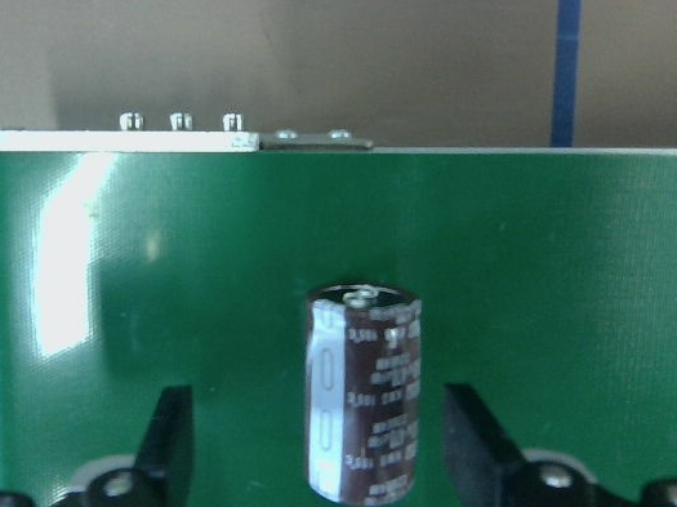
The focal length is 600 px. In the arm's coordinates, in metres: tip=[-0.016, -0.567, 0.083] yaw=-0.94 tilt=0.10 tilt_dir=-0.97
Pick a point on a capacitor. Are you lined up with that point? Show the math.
Capacitor: at (364, 392)
Where the gripper would land: (313, 413)
Gap right in the image ≈ 0.011 m
Gap up in the image ≈ 0.008 m
Image right, in the arm's axes = (cos(yaw), sin(yaw)) = (cos(-0.94), sin(-0.94)) = (0.590, -0.808)
Image up, in the arm's axes = (-sin(yaw), cos(yaw)) = (0.808, 0.590)
Move = gap right × image right + gap up × image up = 0.011 × (0.590, -0.808) + 0.008 × (0.808, 0.590) = (0.013, -0.004) m
Target = tip + move = (-0.016, -0.567) + (0.013, -0.004) = (-0.003, -0.571) m
Distance to move = √(0.013² + (-0.004)²) = 0.014 m
Lined up (within 0.02 m)? 0.014 < 0.02, so yes
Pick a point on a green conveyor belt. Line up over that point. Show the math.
Green conveyor belt: at (174, 274)
Where the gripper would land: (313, 413)
Gap right in the image ≈ -0.037 m
Gap up in the image ≈ 0.036 m
Image right, in the arm's axes = (cos(yaw), sin(yaw)) = (cos(-0.94), sin(-0.94)) = (0.590, -0.808)
Image up, in the arm's axes = (-sin(yaw), cos(yaw)) = (0.808, 0.590)
Move = gap right × image right + gap up × image up = -0.037 × (0.590, -0.808) + 0.036 × (0.808, 0.590) = (0.007, 0.051) m
Target = tip + move = (-0.016, -0.567) + (0.007, 0.051) = (-0.009, -0.516) m
Distance to move = √(0.007² + 0.051²) = 0.051 m
Lined up before the move (within 0.02 m)? 0.051 ≥ 0.02, so no
